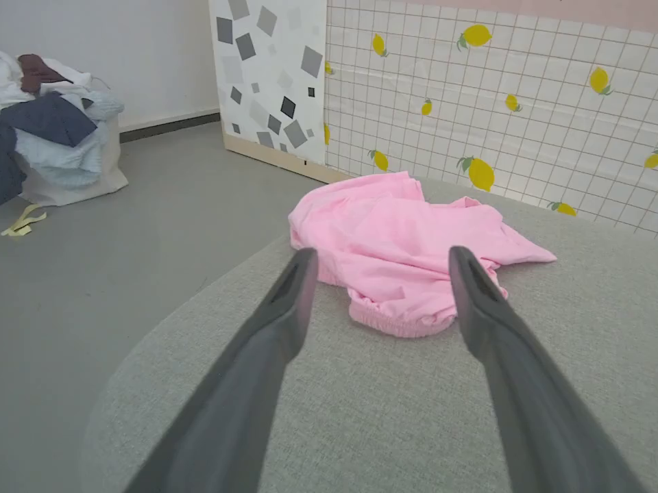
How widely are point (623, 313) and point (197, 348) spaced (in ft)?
1.19

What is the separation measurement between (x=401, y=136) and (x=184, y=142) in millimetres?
1201

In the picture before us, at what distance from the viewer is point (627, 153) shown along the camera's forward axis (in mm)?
709

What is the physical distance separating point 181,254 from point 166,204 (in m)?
0.33

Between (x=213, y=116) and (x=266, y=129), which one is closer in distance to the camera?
(x=266, y=129)

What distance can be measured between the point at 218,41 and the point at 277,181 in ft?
1.90

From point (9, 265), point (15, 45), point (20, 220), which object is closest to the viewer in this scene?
point (9, 265)

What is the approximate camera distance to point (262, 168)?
1.49 meters

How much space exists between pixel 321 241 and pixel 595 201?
881mm

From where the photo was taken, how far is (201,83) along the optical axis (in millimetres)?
1832

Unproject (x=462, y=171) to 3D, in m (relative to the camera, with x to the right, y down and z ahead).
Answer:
(0.413, -0.235, 0.981)

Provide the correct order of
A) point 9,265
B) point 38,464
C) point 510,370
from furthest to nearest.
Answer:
point 9,265 > point 38,464 > point 510,370

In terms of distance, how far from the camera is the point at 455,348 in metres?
0.25

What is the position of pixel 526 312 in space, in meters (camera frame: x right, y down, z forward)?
(0.171, 0.058, 0.272)

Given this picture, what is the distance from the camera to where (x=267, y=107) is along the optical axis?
4.376ft

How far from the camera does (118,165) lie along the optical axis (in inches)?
59.07

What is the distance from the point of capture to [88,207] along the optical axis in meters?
1.21

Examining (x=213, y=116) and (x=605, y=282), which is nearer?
(x=605, y=282)

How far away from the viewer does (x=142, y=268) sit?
0.95m

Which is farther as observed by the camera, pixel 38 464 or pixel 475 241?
pixel 38 464

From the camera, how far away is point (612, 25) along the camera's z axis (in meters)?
0.62

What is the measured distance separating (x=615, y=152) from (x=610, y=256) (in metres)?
0.60

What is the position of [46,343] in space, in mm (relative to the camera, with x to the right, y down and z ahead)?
(-593, 204, 753)
